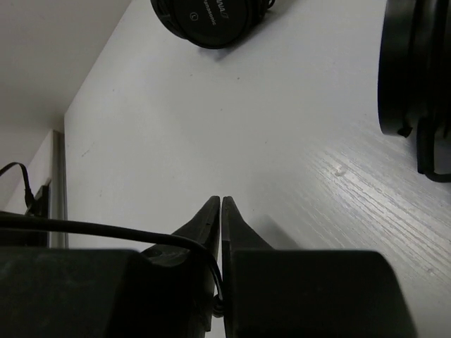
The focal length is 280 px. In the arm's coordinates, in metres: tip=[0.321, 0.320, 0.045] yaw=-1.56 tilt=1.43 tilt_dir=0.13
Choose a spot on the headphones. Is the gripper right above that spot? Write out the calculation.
Headphones: at (212, 24)
Spot straight below the gripper: (251, 215)
Gap right in the picture ≈ -0.007 m
Gap up in the picture ≈ 0.155 m
Picture right, in the arm's axes = (cos(yaw), sin(yaw)) = (cos(-1.56), sin(-1.56)) = (0.011, -1.000)
Picture up, in the arm's axes = (-sin(yaw), cos(yaw)) = (1.000, 0.011)
Move = gap right × picture right + gap up × picture up = -0.007 × (0.011, -1.000) + 0.155 × (1.000, 0.011) = (0.155, 0.009) m
Goal = tip + move = (0.321, 0.320) + (0.155, 0.009) = (0.476, 0.329) m
Length of the move = √(0.155² + 0.009²) = 0.155 m
Lined up (within 0.02 m)? 0.155 ≥ 0.02, so no
